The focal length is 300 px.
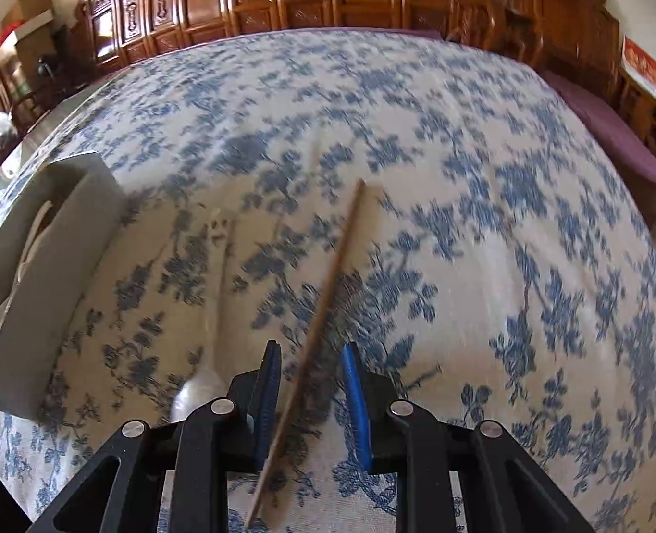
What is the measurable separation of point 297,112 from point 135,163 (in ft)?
0.55

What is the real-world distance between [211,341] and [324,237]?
8.6cm

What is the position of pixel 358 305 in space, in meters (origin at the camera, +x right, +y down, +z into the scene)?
(0.015, 0.019, 0.148)

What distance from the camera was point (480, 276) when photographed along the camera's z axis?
15.3 centimetres

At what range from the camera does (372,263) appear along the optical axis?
16.1 centimetres

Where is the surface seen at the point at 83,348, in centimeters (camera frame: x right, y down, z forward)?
(-15.6, 5.1, 13.6)

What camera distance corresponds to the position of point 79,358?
5.21 inches

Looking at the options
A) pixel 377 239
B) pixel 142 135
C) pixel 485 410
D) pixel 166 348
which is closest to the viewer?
pixel 485 410

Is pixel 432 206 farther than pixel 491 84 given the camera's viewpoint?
No

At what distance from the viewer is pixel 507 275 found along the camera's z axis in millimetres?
153

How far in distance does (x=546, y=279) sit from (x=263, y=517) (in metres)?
0.20

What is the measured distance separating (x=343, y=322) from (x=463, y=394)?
0.07 meters

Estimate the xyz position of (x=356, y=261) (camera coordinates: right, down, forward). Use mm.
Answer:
(16, -3, 162)

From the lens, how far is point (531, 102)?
0.29 m

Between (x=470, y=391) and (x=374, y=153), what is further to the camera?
(x=374, y=153)

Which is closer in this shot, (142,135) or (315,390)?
(315,390)

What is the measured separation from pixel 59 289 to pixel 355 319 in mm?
191

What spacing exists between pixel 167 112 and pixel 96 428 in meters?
0.35

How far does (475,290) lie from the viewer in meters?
0.15

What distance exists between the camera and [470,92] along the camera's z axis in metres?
0.29

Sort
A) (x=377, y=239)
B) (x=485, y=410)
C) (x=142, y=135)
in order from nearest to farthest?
(x=485, y=410), (x=377, y=239), (x=142, y=135)

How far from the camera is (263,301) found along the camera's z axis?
151mm

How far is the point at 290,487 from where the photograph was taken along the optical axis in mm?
101
